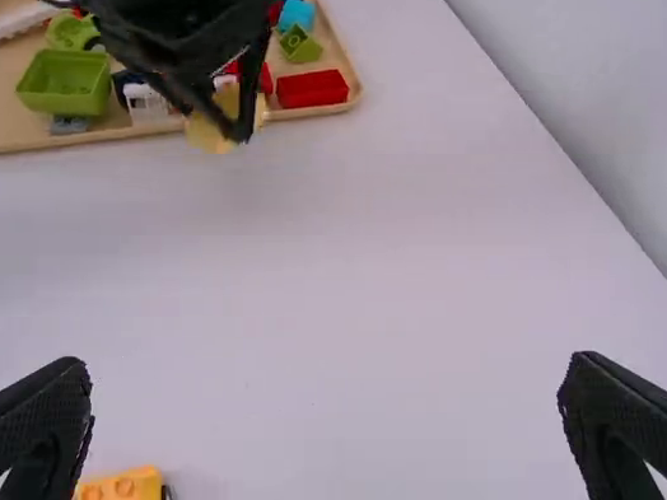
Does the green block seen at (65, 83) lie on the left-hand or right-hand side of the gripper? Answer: Confirmed: left.
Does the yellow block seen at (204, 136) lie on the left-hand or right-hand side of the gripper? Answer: Confirmed: left.
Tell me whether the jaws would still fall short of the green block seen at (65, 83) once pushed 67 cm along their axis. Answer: no
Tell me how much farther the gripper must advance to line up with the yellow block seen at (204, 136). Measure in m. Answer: Roughly 0.249 m ahead of the tips.
